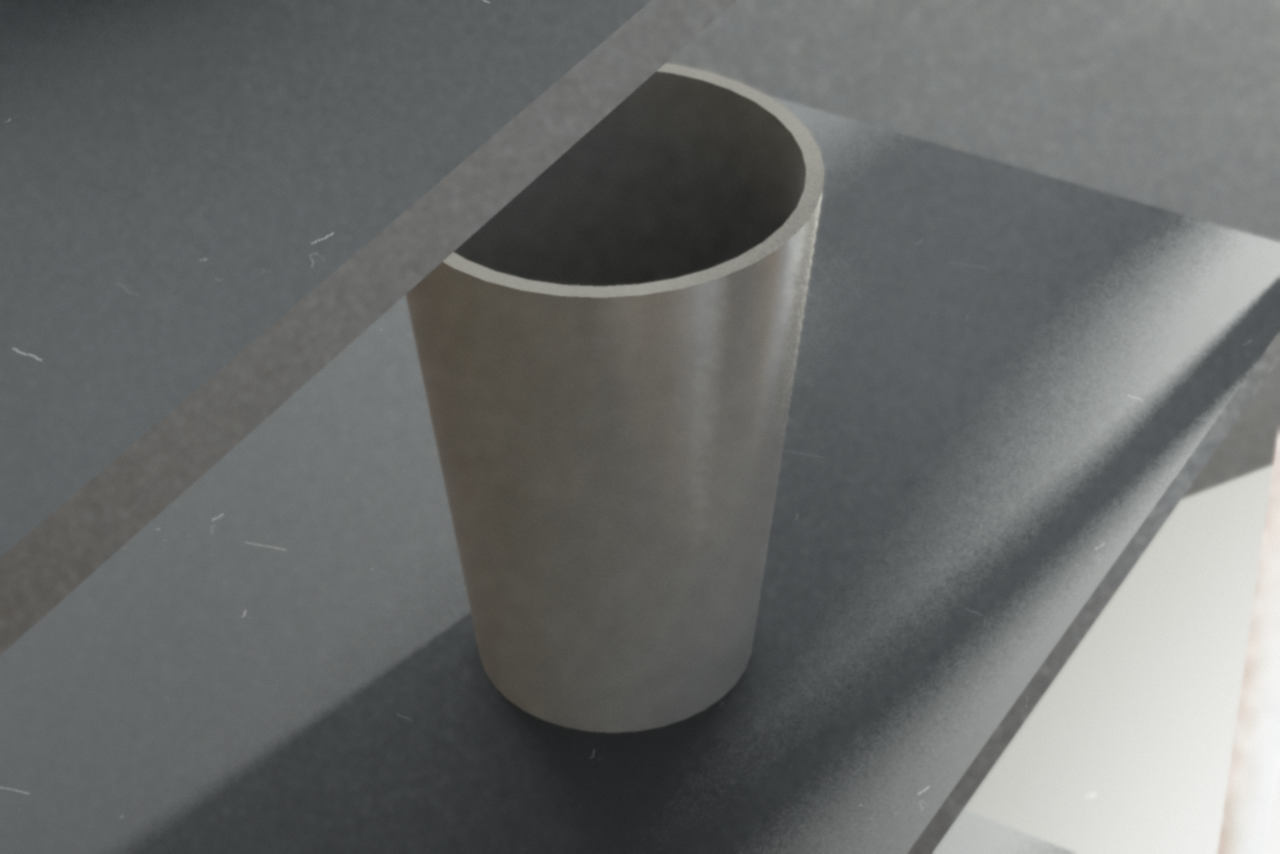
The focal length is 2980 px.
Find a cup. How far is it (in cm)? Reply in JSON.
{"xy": [625, 400], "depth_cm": 47.7}
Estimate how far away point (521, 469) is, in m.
0.492
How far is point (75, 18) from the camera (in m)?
0.326
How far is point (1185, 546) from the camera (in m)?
1.223
